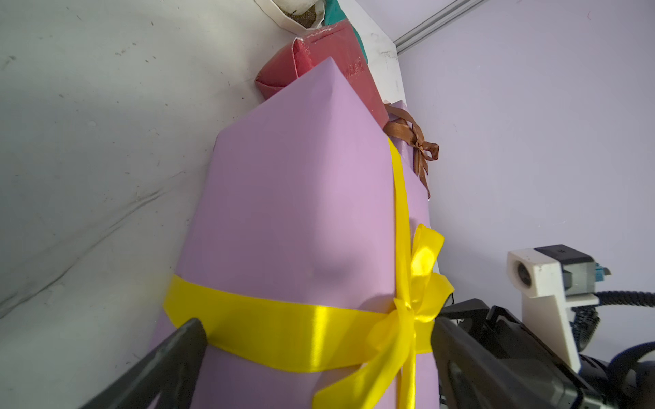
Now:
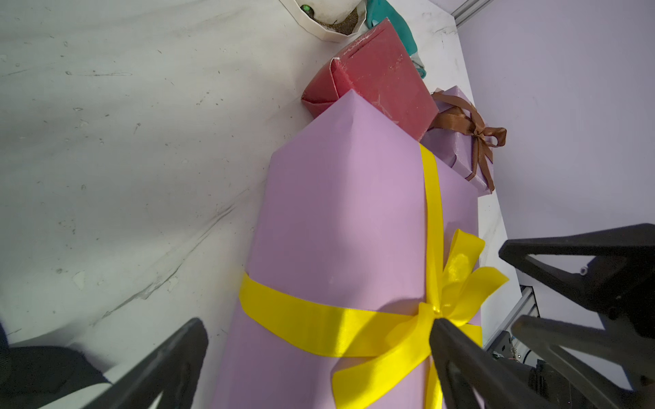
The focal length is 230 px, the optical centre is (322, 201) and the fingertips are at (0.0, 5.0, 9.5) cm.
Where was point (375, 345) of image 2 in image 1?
[354, 348]
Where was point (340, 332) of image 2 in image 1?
[323, 338]
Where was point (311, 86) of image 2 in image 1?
[268, 67]
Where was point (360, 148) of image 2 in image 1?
[337, 120]
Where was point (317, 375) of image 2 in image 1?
[293, 398]
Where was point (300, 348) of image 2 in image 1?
[266, 366]
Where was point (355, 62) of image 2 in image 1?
[317, 49]
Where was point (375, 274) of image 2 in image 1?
[354, 267]
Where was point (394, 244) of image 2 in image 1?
[370, 231]
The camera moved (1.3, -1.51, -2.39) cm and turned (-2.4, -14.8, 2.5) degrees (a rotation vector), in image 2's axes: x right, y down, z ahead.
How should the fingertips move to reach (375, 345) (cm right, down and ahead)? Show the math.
Same point in image 1: (354, 348)
Lens distortion: small
Corrected for the turn = (354, 348) rotated by (2.4, 14.8, -2.5) degrees = (423, 342)
Disparity in x = 423 - 375 = 48 px
Pixels from centre = 423 - 322 = 101 px
Depth = (focal length * move right - pixels from centre * move ahead) / disparity = (230 * 1.3 - 101 * (-2.39)) / 48 = (299 - (-241.39)) / 48 = 540.39 / 48 = 11.3 cm
Right of the camera: about 2.6 cm
Down from the camera: about 6.7 cm
From the fingertips = (right, down, depth) - fingertips = (2.6, 6.7, 11.3) - (0.0, 5.0, 9.5) = (2.6, 1.7, 1.8) cm
Between the fingers? no
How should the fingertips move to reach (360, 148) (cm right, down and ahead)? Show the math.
Same point in image 1: (337, 120)
Lens distortion: small
Corrected for the turn = (337, 120) rotated by (2.4, 14.8, -2.5) degrees = (396, 103)
Disparity in y = 103 - 148 = -45 px
Pixels from centre = 103 - 201 = -98 px
Depth = (focal length * move down - pixels from centre * move ahead) / disparity = (230 * (-1.51) - (-98) * (-2.39)) / (-45) = (-347.3 - 234.22) / (-45) = -581.52 / (-45) = 12.9 cm
Right of the camera: about 2.1 cm
Down from the camera: about -2.8 cm
From the fingertips = (right, down, depth) - fingertips = (2.1, -2.8, 12.9) - (0.0, 5.0, 9.5) = (2.1, -7.8, 3.4) cm
Between the fingers? no
